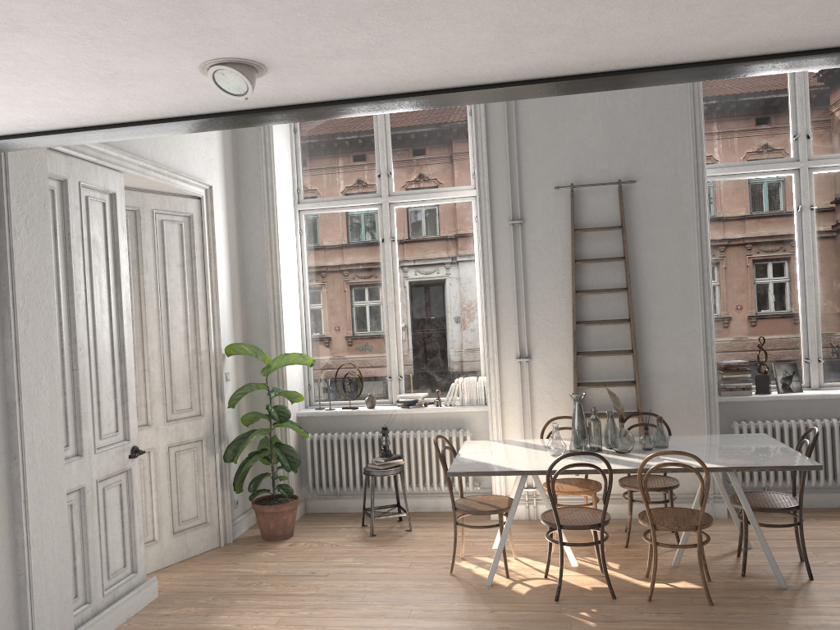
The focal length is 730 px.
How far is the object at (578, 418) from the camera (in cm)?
513.1
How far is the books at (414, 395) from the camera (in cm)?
666.7
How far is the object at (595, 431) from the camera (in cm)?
500.5
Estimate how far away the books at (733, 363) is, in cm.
621.3
